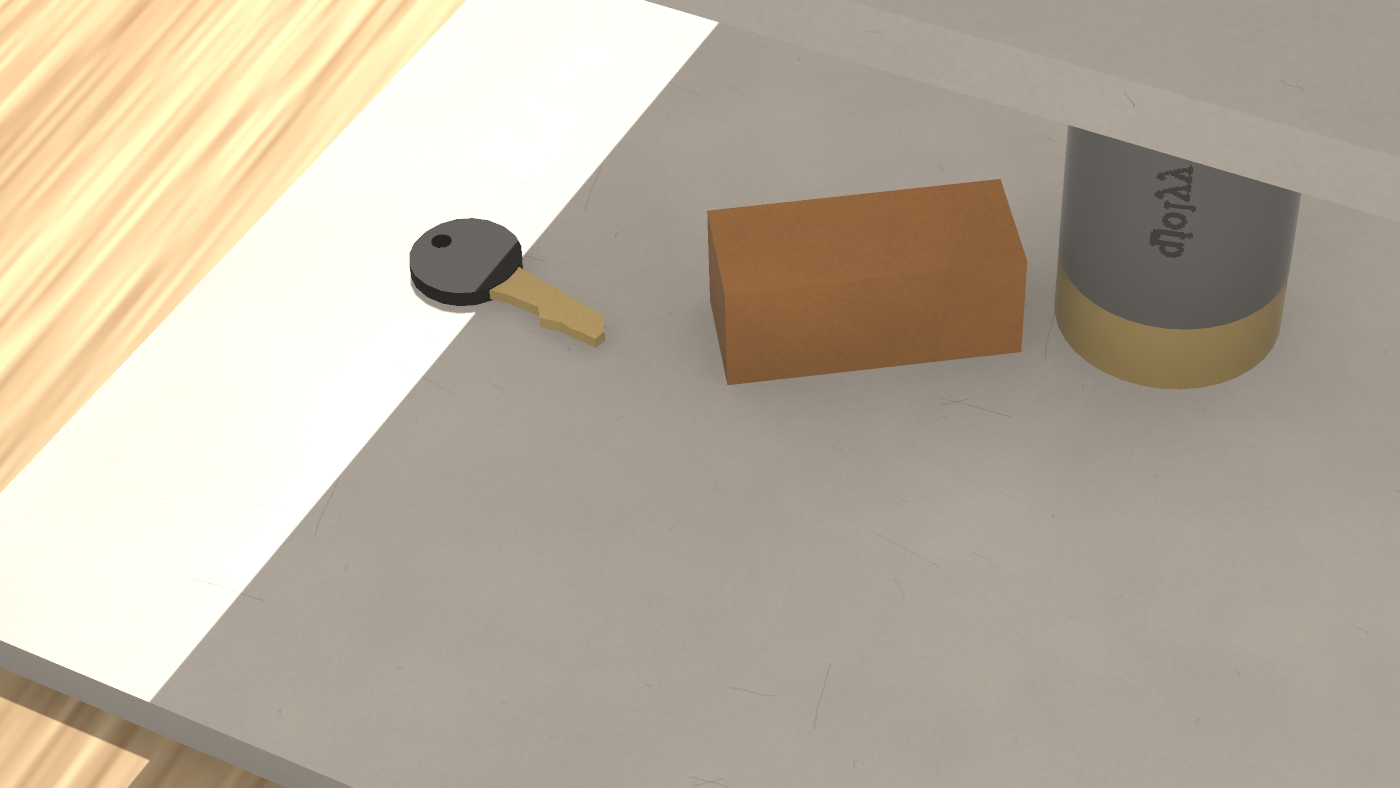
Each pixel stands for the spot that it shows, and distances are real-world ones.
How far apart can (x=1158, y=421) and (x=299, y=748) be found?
0.165 m

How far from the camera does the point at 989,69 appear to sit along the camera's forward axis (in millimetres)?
308

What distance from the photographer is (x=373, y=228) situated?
1.868ft

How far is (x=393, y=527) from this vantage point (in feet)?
1.679

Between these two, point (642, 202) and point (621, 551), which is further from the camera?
point (642, 202)

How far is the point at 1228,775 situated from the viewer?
46.7cm

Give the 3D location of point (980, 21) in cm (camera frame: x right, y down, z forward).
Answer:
(3.0, -3.9, 30.8)

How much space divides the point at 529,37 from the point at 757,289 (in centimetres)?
11.7

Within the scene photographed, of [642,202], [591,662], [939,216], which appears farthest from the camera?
[642,202]

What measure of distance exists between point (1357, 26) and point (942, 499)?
21.7 cm

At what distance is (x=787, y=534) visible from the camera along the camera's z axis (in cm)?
50.8

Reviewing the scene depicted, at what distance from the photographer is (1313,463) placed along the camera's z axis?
0.517 meters

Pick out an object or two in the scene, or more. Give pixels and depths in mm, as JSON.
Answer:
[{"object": "key", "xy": [494, 274], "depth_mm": 554}]

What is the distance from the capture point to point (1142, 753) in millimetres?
471

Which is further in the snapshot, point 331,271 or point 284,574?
point 331,271

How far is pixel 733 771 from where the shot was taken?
0.471 metres

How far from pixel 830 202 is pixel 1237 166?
0.238 m

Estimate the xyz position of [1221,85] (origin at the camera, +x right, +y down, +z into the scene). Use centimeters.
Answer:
(5.4, -3.2, 29.9)
